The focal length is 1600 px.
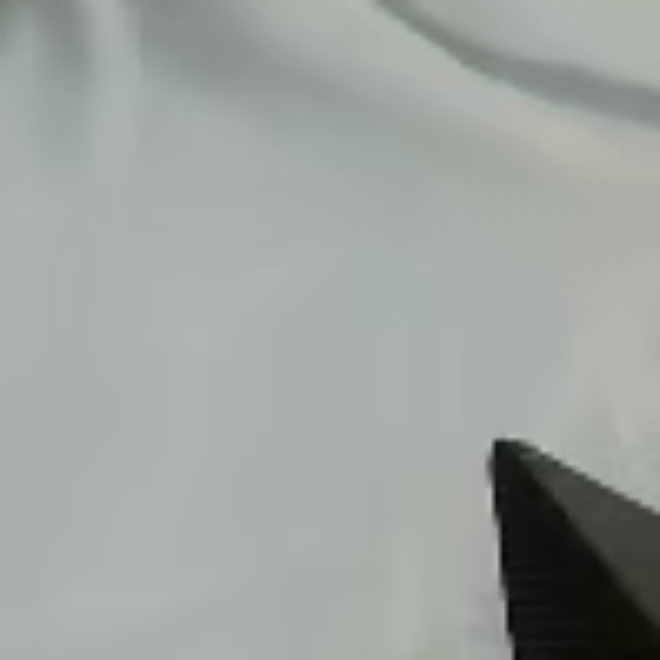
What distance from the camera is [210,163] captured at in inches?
11.63

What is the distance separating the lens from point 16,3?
267 mm

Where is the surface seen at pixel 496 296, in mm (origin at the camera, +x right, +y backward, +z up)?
(35, -340, 7)

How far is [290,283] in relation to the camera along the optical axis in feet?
1.02

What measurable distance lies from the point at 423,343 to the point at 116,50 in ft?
0.31

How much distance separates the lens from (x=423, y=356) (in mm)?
334

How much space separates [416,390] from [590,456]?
53 mm

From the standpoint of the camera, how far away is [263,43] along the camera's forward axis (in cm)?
29.4

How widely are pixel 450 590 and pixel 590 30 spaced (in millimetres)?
124

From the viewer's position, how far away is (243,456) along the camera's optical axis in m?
0.32

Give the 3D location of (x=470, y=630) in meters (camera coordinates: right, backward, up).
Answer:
(0.031, -0.362, -0.066)

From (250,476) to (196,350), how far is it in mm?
31

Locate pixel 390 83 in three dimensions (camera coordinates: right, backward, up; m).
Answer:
(0.012, -0.310, 0.048)

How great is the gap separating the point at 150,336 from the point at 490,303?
0.08m

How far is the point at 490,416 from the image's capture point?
1.142 feet

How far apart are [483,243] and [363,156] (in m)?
0.04

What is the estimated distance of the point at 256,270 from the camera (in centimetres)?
30.7

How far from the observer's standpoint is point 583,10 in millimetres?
329
